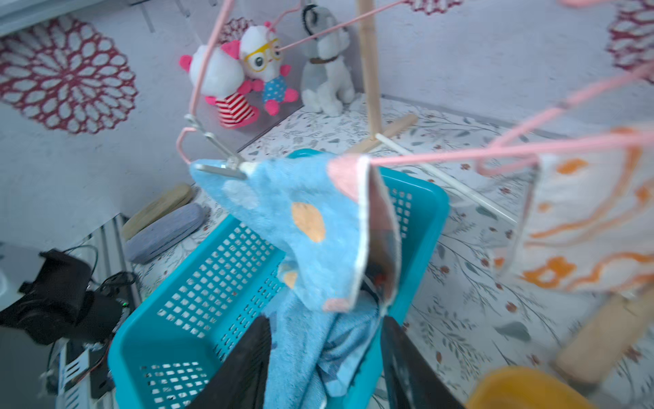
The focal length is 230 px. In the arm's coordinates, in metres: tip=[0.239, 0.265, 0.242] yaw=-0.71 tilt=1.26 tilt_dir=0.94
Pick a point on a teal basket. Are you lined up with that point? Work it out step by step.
Teal basket: pixel (178, 337)
Where the gripper would land if it went straight down: (364, 385)
Error right in the image ≈ -0.246 m
Error up in the image ≈ 0.062 m
Image right, in the arm's axes = (cos(yaw), sin(yaw)) = (cos(-0.71), sin(-0.71)) = (0.758, -0.652)
Image up, in the arm's axes = (-sin(yaw), cos(yaw)) = (0.652, 0.758)
Move = error right × image right + error up × image up = -0.246 × (0.758, -0.652) + 0.062 × (0.652, 0.758) = (-0.146, 0.207) m
New position = tip + move = (0.239, 0.265) + (-0.146, 0.207) = (0.093, 0.472) m
Length of the move = √((-0.146)² + 0.207²) = 0.253 m
Lined up (within 0.02 m)? 0.253 ≥ 0.02, so no
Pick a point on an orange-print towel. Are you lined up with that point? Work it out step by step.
Orange-print towel: pixel (582, 243)
Where the gripper would land if it went straight down: (364, 385)
Error right in the image ≈ 0.196 m
Error up in the image ≈ 0.082 m
Image right, in the arm's axes = (cos(yaw), sin(yaw)) = (cos(-0.71), sin(-0.71)) = (0.758, -0.652)
Image up, in the arm's axes = (-sin(yaw), cos(yaw)) = (0.652, 0.758)
Move = error right × image right + error up × image up = 0.196 × (0.758, -0.652) + 0.082 × (0.652, 0.758) = (0.202, -0.066) m
New position = tip + move = (0.239, 0.265) + (0.202, -0.066) = (0.441, 0.199) m
Length of the move = √(0.202² + (-0.066)²) = 0.213 m
Lined up (within 0.02 m)? 0.213 ≥ 0.02, so no
